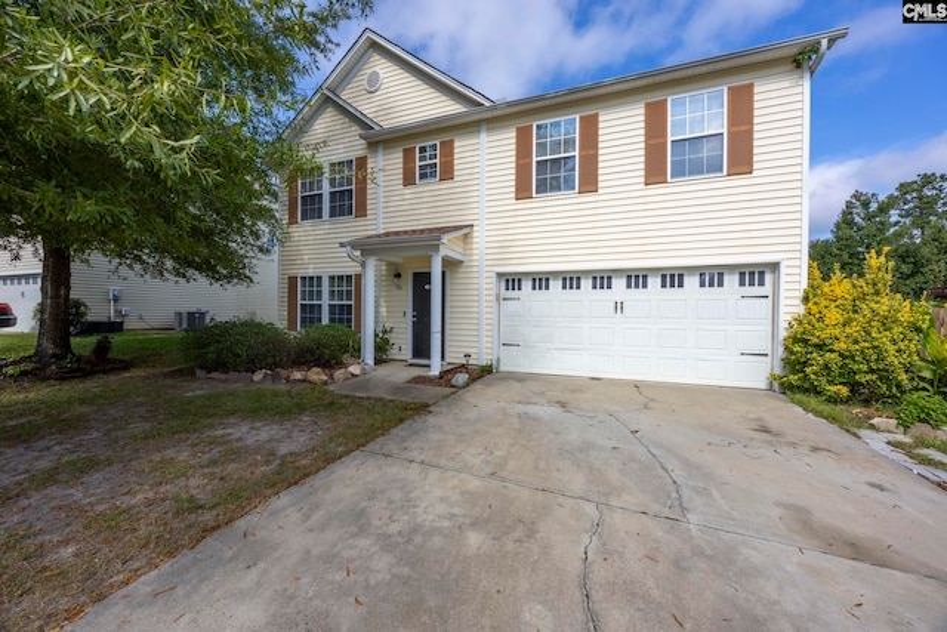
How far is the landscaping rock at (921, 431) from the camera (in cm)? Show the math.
Endpoints: (907, 429), (938, 431)
Real size ≈ 35.7 cm
Size in pixels = √((938 - 907)² + (431 - 429)²) = 31 px
Focal length ≈ 380 px
Depth = focal length × real size / size in pixels = 380 × 35.7 / 31 = 437.6 cm
